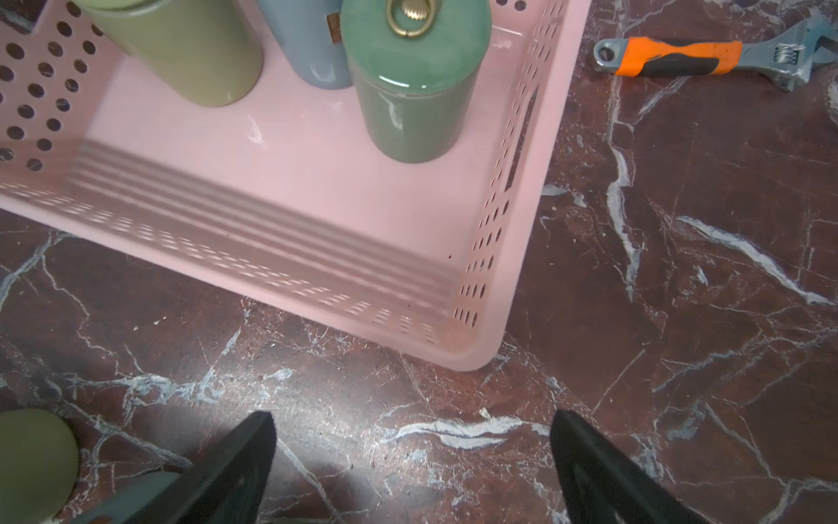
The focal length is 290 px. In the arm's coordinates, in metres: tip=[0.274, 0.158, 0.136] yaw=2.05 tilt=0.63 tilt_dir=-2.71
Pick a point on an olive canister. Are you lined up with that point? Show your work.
Olive canister: pixel (196, 42)
Where the gripper would land if lowered straight down: (407, 361)
Gap right in the image: about -0.137 m
Gap up in the image: about 0.188 m
Image right, in the arm's axes = (cos(yaw), sin(yaw)) = (cos(2.05), sin(2.05)) = (-0.461, 0.887)
Image up, in the arm's axes = (-sin(yaw), cos(yaw)) = (-0.887, -0.461)
Move = gap right * image right + gap up * image up = -0.137 * (-0.461, 0.887) + 0.188 * (-0.887, -0.461) = (-0.104, -0.208) m
Goal = tip + move = (0.274, 0.158) + (-0.104, -0.208) = (0.170, -0.050) m
Length of the move = sqrt((-0.104)^2 + (-0.208)^2) = 0.233 m
Lined up (within 0.02 m)? 0.233 >= 0.02, so no
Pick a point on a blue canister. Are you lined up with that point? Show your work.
Blue canister: pixel (303, 22)
Where the gripper would land if lowered straight down: (407, 361)
Gap right in the image: about -0.067 m
Gap up in the image: about 0.196 m
Image right, in the arm's axes = (cos(yaw), sin(yaw)) = (cos(2.05), sin(2.05)) = (-0.461, 0.887)
Image up, in the arm's axes = (-sin(yaw), cos(yaw)) = (-0.887, -0.461)
Move = gap right * image right + gap up * image up = -0.067 * (-0.461, 0.887) + 0.196 * (-0.887, -0.461) = (-0.143, -0.150) m
Goal = tip + move = (0.274, 0.158) + (-0.143, -0.150) = (0.131, 0.008) m
Length of the move = sqrt((-0.143)^2 + (-0.150)^2) = 0.207 m
Lined up (within 0.02 m)? 0.207 >= 0.02, so no
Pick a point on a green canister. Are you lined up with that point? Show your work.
Green canister: pixel (417, 44)
Where the gripper would land if lowered straight down: (407, 361)
Gap right in the image: about 0.002 m
Gap up in the image: about 0.155 m
Image right, in the arm's axes = (cos(yaw), sin(yaw)) = (cos(2.05), sin(2.05)) = (-0.461, 0.887)
Image up, in the arm's axes = (-sin(yaw), cos(yaw)) = (-0.887, -0.461)
Move = gap right * image right + gap up * image up = 0.002 * (-0.461, 0.887) + 0.155 * (-0.887, -0.461) = (-0.138, -0.070) m
Goal = tip + move = (0.274, 0.158) + (-0.138, -0.070) = (0.136, 0.088) m
Length of the move = sqrt((-0.138)^2 + (-0.070)^2) = 0.155 m
Lined up (within 0.02 m)? 0.155 >= 0.02, so no
